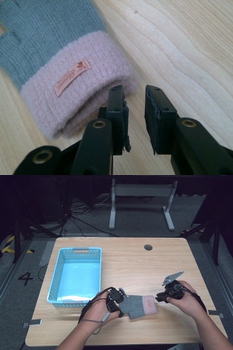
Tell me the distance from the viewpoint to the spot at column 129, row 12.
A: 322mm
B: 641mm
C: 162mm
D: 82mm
C
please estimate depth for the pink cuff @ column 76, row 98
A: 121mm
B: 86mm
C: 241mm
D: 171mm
A
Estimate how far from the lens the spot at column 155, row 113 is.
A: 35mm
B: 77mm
B
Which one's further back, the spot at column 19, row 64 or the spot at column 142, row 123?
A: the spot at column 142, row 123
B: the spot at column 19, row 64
B
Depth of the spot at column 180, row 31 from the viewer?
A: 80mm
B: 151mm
B
